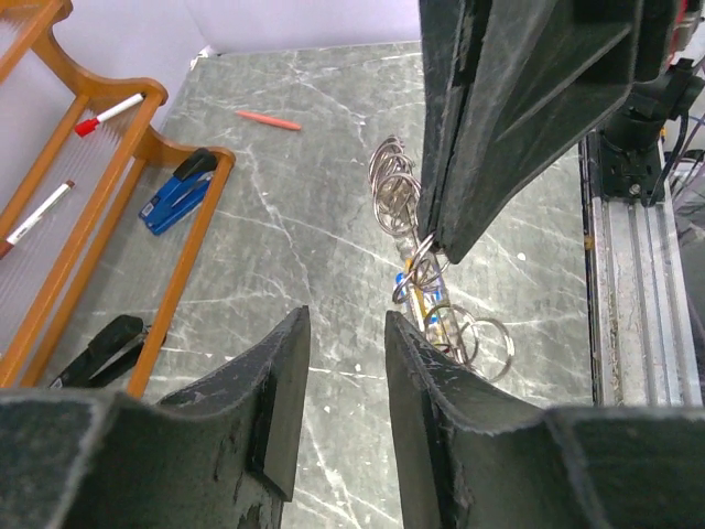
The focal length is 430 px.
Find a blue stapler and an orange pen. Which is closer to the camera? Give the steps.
Blue stapler: pixel (174, 198), depth ≈ 66.2 cm
Orange pen: pixel (268, 119), depth ≈ 74.5 cm
Comparison: 66.2 < 74.5
Closer to the camera: blue stapler
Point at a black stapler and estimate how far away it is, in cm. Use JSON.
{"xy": [97, 353], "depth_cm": 53.6}
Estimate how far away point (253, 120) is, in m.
0.760
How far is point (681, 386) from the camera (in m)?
0.434
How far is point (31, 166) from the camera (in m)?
0.582
